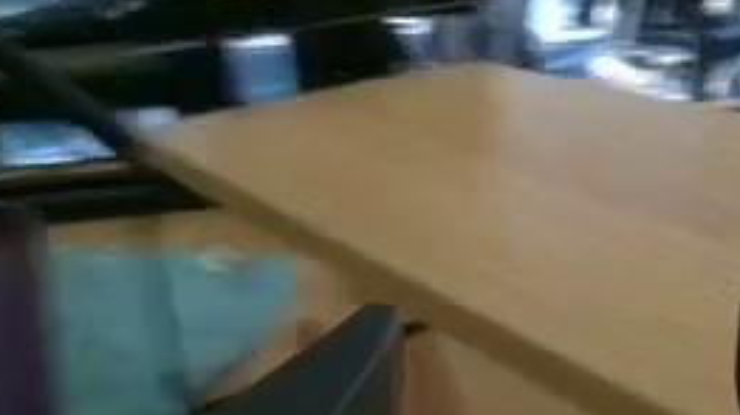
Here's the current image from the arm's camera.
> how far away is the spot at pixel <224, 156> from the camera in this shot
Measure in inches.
Estimated at 14.9 in.
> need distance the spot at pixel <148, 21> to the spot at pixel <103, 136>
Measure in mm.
Just about 440 mm.
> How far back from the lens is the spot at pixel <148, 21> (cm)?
That's 116.9 cm.
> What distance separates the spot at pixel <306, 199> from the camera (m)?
Roughly 0.320 m from the viewpoint.
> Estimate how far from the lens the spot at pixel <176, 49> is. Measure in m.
The depth is 1.147 m.
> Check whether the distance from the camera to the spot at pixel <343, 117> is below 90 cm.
yes
